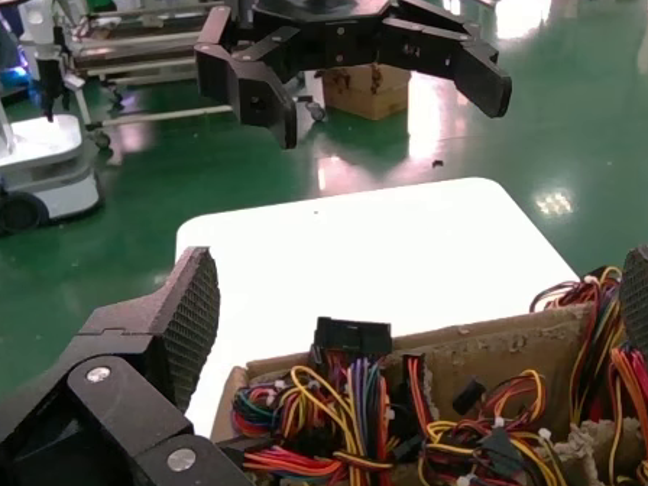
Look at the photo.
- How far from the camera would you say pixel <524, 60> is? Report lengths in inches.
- I'd say 143.8 inches.
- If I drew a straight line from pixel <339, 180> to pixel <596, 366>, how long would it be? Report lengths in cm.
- Best guess: 213.6 centimetres.
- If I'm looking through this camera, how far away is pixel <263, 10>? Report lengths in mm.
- Around 361 millimetres.
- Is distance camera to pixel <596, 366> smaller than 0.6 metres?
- yes
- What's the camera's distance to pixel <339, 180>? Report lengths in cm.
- Looks like 251.6 centimetres.
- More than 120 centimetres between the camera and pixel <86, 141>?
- yes
